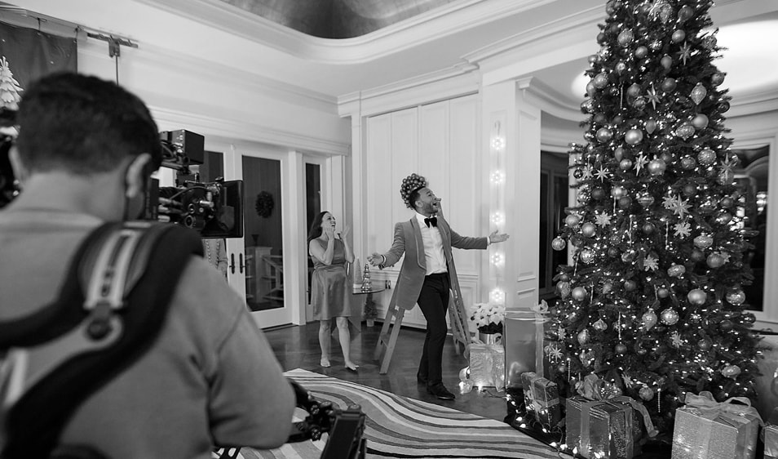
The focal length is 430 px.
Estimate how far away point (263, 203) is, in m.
5.004
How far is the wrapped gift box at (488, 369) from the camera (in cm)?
321.7
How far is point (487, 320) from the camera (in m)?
3.414
